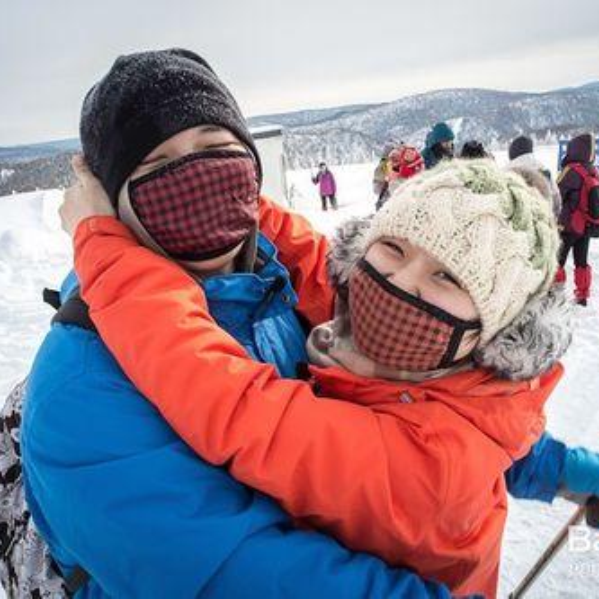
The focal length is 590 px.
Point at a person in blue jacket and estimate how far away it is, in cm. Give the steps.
Position in the image: (125, 439)
Edge pixels: (125, 56), (243, 596)
Size in the image = √((243 − 125)² + (596 − 56)²) = 553 px
Actual size ≈ 68.0 cm
Depth = focal length × actual size ÷ size in the image = 590 × 68.0 ÷ 553 = 72.5 cm
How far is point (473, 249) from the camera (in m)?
0.875
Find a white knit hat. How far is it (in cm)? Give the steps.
Position in the image: (477, 234)
Edge pixels: (405, 182), (549, 285)
Size in the image = √((549 − 405)² + (285 − 182)²) = 177 px
Actual size ≈ 27.2 cm
Depth = focal length × actual size ÷ size in the image = 590 × 27.2 ÷ 177 = 90.7 cm
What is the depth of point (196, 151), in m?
0.979
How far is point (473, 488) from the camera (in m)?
0.799
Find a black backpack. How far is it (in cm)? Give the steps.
Position in the image: (11, 506)
Edge pixels: (15, 596), (44, 290)
Size in the image = √((44 − 15)² + (596 − 290)²) = 307 px
Actual size ≈ 50.1 cm
Depth = focal length × actual size ÷ size in the image = 590 × 50.1 ÷ 307 = 96.3 cm
